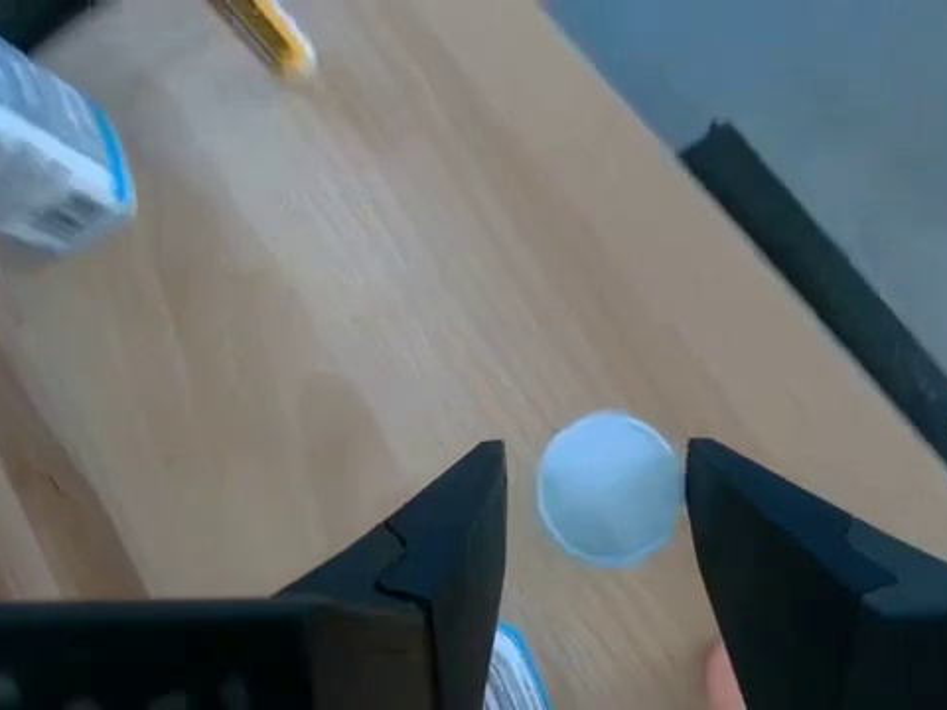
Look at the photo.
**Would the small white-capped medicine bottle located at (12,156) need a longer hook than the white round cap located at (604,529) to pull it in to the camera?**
yes

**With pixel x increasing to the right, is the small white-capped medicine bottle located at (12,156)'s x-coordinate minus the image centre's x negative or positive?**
negative

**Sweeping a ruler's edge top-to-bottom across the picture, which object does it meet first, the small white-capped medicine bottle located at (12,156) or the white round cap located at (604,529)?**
the small white-capped medicine bottle

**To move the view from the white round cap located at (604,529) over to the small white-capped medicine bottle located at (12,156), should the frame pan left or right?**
left

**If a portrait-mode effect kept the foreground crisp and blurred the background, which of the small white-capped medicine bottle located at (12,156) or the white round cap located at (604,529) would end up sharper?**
the white round cap

